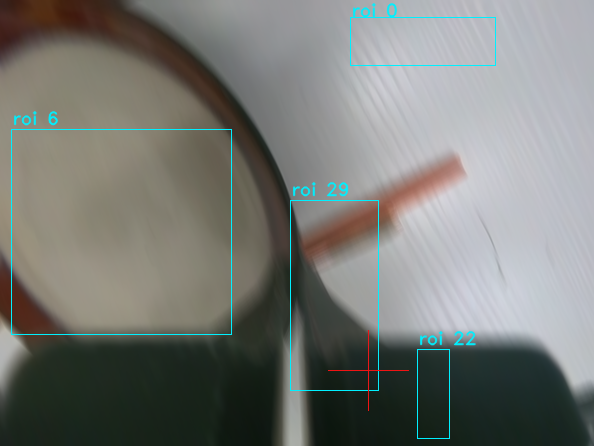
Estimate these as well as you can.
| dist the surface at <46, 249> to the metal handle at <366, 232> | 17.3 cm |
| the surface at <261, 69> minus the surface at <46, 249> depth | -2.6 cm |
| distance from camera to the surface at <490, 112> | 17.2 cm |
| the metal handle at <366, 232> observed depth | 19.4 cm |
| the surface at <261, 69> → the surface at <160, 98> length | 4.8 cm |
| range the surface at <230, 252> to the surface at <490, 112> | 14.1 cm |
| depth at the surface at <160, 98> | 15.6 cm |
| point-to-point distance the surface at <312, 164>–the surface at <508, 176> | 9.9 cm |
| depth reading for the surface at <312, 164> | 18.5 cm |
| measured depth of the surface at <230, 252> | 17.9 cm |
